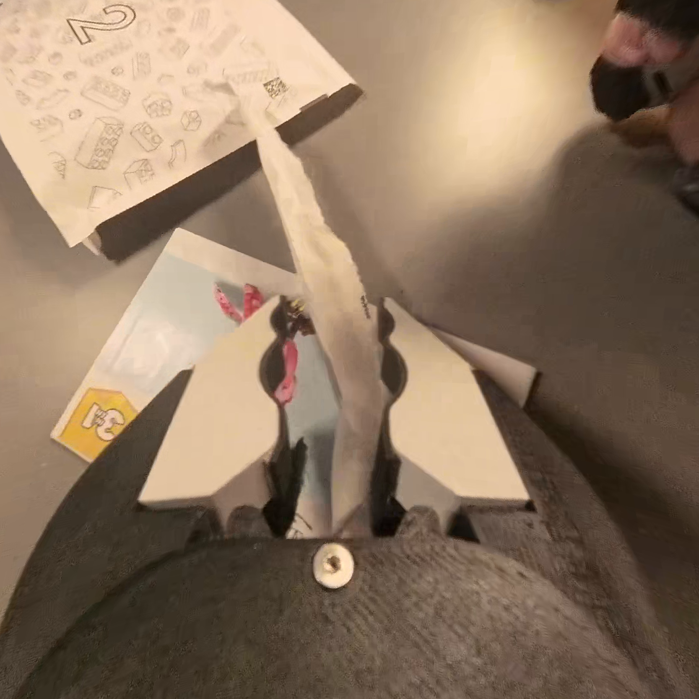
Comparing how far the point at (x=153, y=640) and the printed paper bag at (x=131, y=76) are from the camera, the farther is the printed paper bag at (x=131, y=76).
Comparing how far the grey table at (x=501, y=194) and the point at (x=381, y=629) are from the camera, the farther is the grey table at (x=501, y=194).
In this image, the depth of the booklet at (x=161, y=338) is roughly 6.8 in.
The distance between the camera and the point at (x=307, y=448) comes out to 6.0 in.
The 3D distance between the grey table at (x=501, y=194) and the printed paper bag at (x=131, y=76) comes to 8.5 in.
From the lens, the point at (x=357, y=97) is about 7.6 in away.
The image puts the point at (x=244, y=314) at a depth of 6.6 in.
